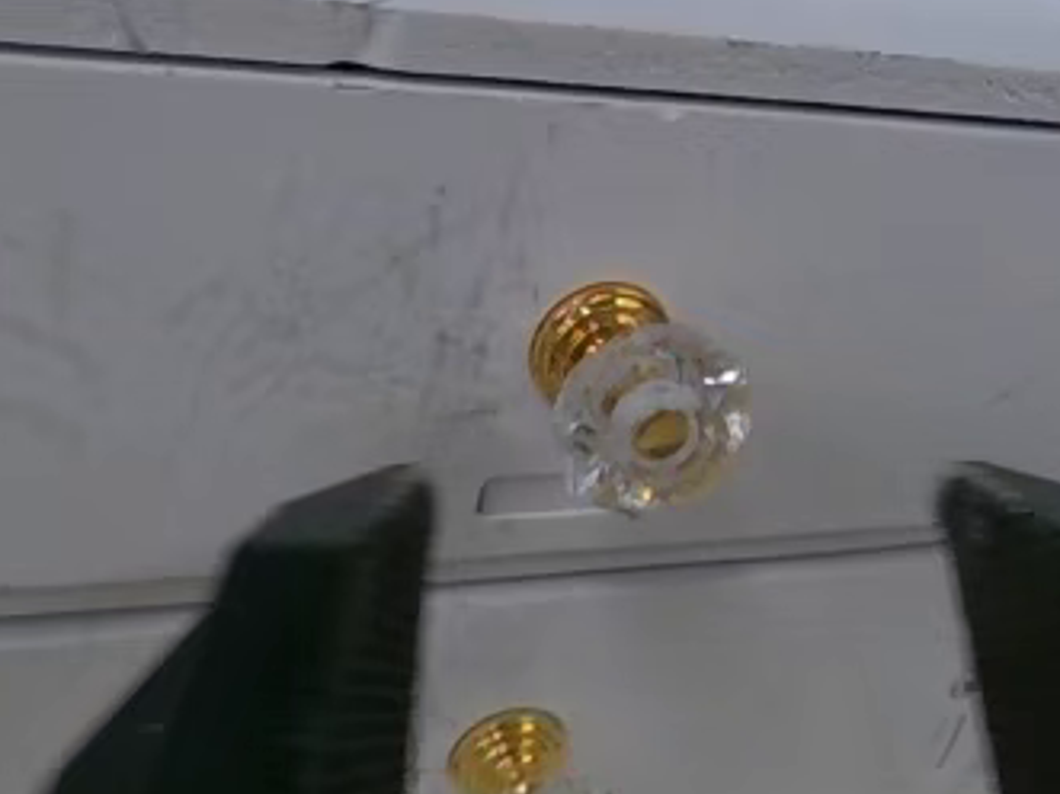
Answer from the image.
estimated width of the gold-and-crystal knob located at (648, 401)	1.8 cm
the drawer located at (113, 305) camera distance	10.7 cm
